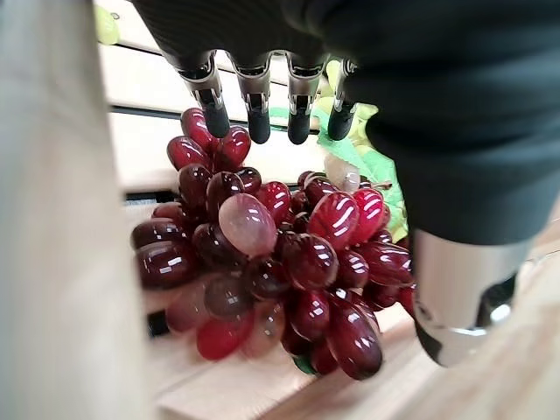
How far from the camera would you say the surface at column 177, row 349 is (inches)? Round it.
5 inches.
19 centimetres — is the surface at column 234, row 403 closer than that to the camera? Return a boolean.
True
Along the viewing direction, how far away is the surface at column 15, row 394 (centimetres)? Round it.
7 centimetres.
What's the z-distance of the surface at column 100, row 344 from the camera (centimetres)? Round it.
9 centimetres.
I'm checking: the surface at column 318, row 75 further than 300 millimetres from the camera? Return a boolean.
False
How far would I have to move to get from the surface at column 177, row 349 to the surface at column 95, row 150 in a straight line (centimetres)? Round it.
10 centimetres.
